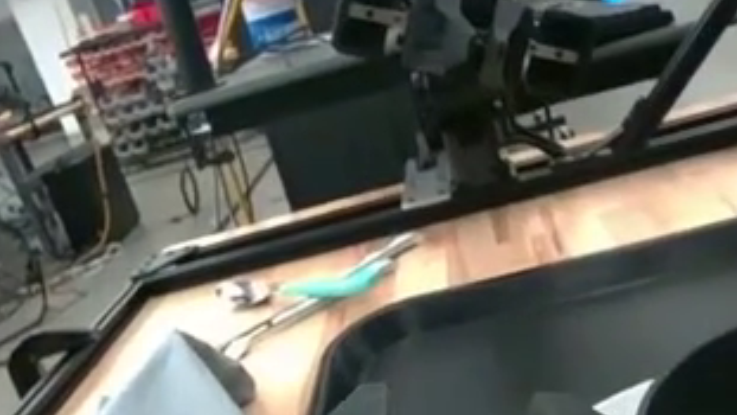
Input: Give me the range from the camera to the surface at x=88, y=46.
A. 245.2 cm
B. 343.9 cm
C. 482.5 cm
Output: C
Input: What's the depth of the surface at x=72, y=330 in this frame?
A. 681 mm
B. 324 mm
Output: A
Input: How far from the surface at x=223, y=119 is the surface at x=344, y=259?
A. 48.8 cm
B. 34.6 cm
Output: A
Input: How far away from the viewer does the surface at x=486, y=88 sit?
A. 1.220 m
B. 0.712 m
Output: B
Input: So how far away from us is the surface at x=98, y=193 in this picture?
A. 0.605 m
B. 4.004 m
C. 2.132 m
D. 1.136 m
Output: B
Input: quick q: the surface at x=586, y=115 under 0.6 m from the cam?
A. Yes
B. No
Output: B
